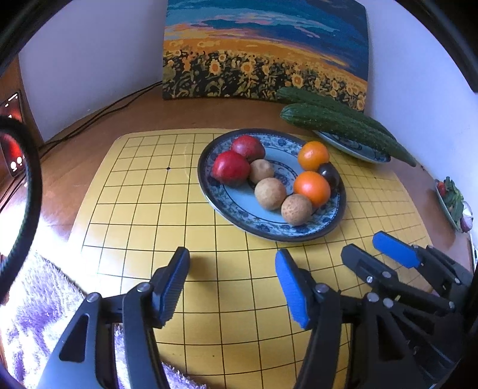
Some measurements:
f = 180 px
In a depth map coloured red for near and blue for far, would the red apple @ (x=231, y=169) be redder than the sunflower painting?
yes
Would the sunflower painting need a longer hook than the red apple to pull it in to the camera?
yes
